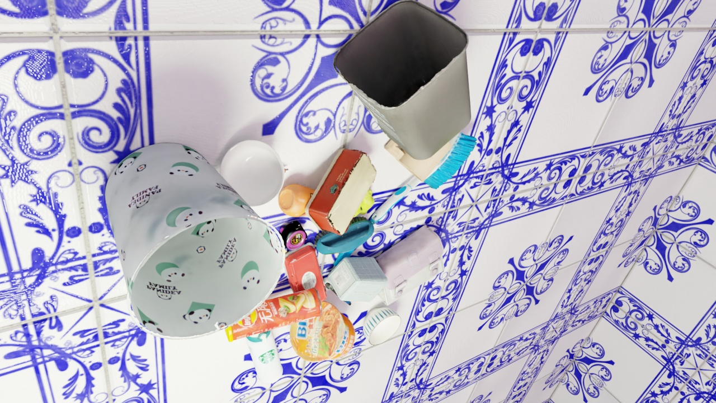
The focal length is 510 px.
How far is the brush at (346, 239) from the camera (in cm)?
117.9
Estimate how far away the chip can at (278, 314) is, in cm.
115.5
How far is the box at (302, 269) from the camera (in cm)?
122.1
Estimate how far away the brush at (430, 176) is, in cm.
124.7
